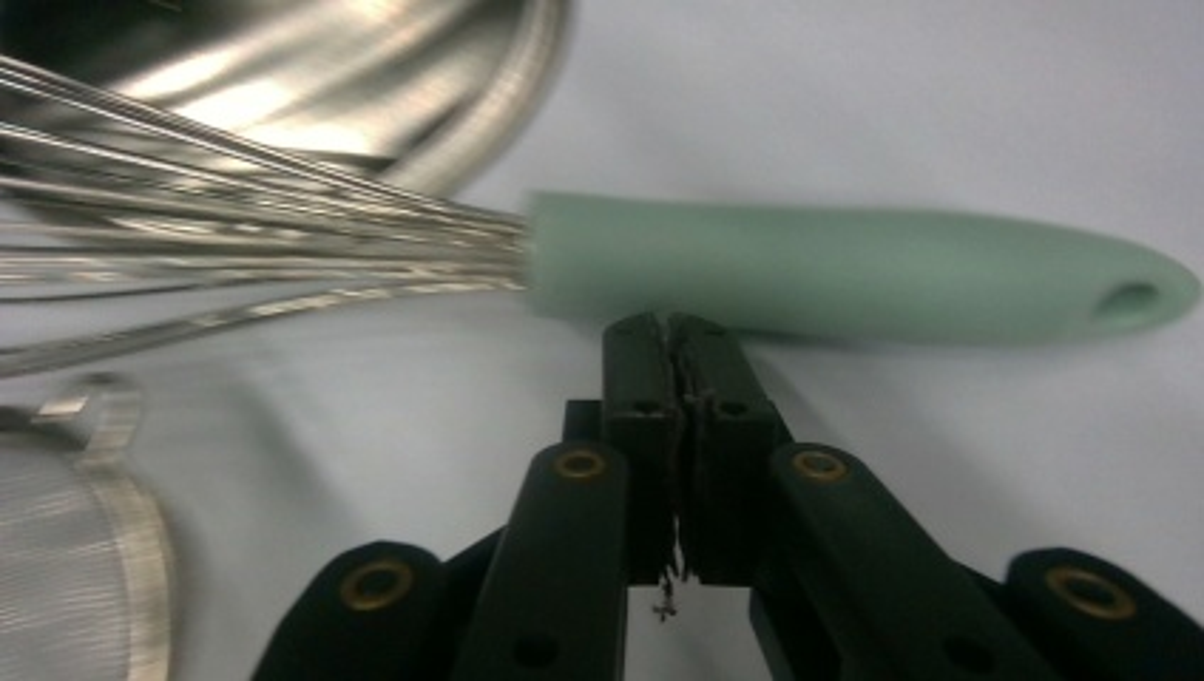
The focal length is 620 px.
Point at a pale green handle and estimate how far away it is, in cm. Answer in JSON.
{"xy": [893, 276], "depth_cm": 11.3}
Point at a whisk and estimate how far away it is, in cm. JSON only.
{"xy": [157, 222], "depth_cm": 13.0}
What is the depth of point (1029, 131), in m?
0.138
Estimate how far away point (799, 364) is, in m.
0.124
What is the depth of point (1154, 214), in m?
0.133
